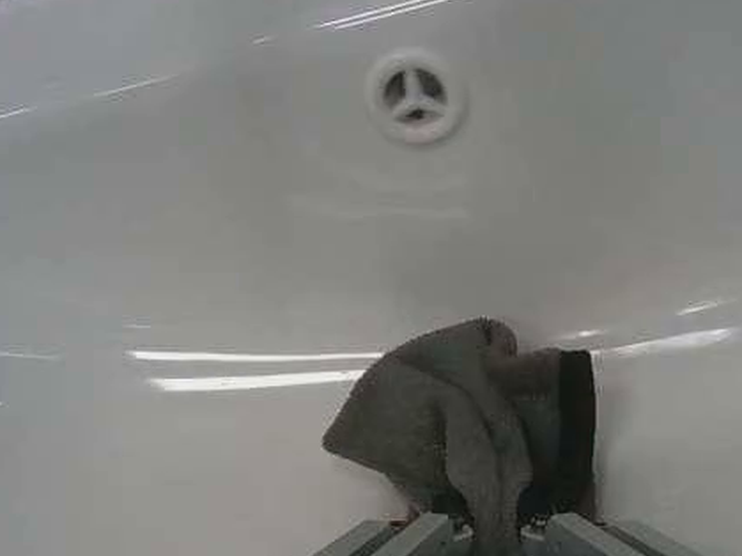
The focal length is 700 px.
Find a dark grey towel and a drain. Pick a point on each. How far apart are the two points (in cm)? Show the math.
Dark grey towel: pixel (480, 431), depth: about 18.7 cm
Drain: pixel (417, 103), depth: about 19.1 cm
Gap across the image: about 9.2 cm
Depth gap = 19.1 - 18.7 = 0.4 cm
Distance = sqrt(gap across the image^2 + depth gap^2) = sqrt(9.2^2 + 0.4^2) = 9.2 cm
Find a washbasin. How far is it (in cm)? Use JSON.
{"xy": [216, 158], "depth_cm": 21.3}
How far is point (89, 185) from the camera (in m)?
0.23
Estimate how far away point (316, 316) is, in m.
0.24
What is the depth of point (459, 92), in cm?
19.0
